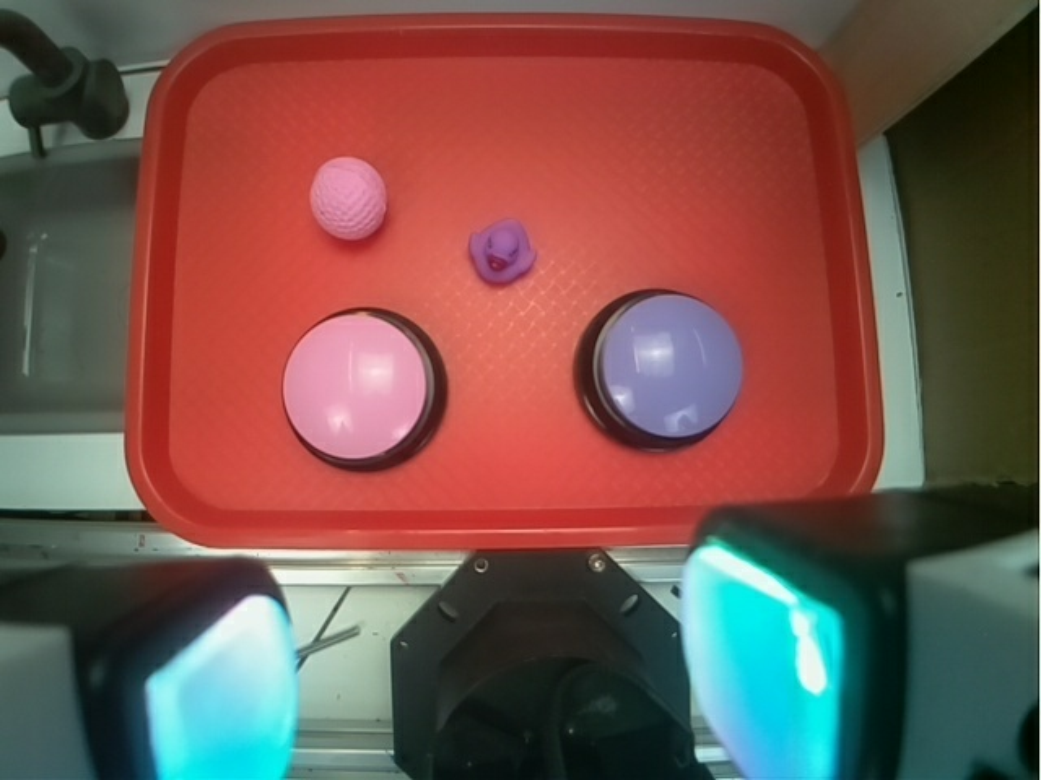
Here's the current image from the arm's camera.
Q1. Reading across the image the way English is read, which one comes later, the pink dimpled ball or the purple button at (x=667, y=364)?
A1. The purple button.

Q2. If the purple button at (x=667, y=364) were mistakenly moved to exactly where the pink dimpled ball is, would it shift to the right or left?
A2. Left.

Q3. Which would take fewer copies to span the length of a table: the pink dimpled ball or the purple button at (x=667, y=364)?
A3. The purple button.

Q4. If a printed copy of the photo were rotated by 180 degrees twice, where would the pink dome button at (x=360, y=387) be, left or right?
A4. Left.

